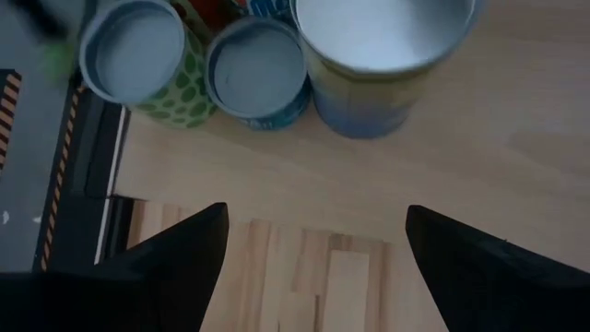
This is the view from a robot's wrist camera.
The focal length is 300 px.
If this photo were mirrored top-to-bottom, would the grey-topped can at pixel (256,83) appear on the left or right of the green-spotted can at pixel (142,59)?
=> right
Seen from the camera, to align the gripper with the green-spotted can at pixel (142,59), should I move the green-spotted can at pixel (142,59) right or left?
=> right
